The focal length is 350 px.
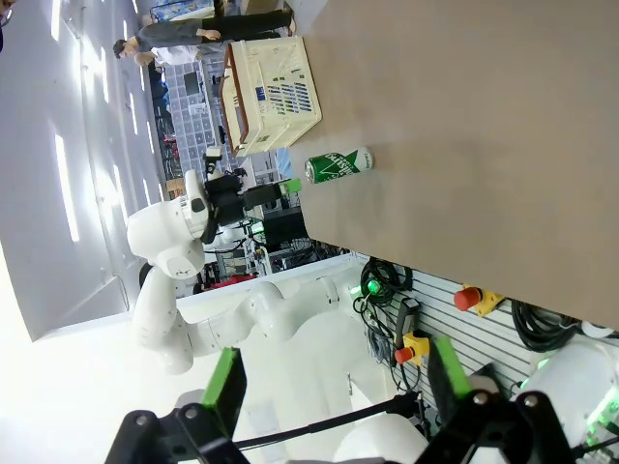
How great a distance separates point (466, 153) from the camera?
1.356 feet

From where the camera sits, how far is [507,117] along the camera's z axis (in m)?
0.329

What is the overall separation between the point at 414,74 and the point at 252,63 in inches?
18.59

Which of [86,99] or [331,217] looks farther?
[86,99]

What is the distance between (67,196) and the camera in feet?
8.777

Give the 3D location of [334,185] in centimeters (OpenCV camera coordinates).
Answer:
(5.3, -14.3, 90.1)

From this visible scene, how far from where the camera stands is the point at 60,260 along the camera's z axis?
230.9 centimetres

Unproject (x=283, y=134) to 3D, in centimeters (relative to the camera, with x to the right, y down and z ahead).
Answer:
(-8.8, -31.1, 100.3)

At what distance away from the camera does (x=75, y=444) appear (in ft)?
5.561

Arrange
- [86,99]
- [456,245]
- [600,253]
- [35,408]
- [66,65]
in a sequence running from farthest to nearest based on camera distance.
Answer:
[86,99] → [66,65] → [35,408] → [456,245] → [600,253]

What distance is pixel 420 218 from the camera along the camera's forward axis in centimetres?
56.3

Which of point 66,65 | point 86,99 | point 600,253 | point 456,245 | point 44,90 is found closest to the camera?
point 600,253

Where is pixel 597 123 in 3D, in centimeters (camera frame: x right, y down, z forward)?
(25.0, -10.3, 22.4)

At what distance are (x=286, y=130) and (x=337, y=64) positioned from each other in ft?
0.994

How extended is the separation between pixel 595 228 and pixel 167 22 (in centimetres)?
320.4

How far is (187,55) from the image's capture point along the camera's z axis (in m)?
2.884

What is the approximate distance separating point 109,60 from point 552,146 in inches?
235.93

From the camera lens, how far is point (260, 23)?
2.697 m

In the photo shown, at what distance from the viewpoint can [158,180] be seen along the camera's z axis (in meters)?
5.809

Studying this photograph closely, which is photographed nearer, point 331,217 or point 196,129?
point 331,217

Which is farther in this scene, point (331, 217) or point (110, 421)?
point (110, 421)

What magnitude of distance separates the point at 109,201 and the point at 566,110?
450.7 cm

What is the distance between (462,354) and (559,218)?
1.641ft
